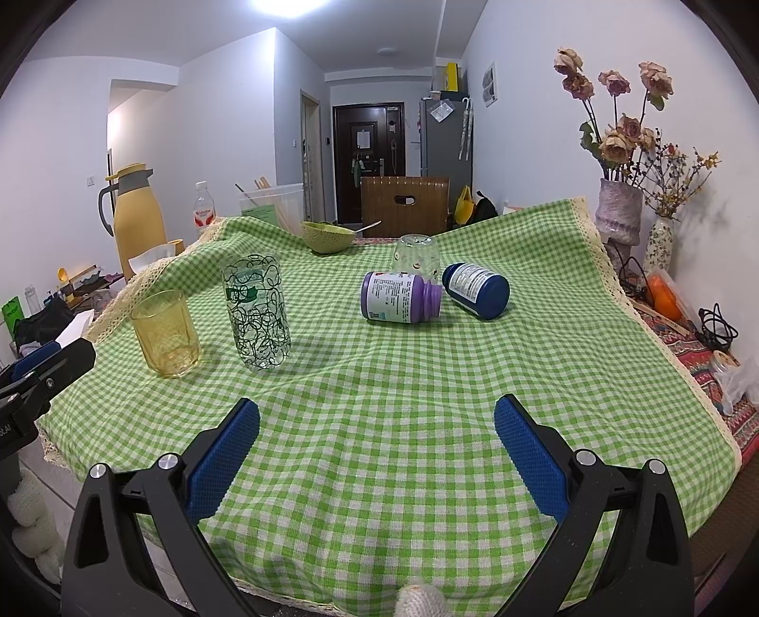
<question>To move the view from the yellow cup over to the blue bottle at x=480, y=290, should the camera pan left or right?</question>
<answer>right</answer>
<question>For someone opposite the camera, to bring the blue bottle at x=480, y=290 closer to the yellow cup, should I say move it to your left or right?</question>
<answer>right</answer>
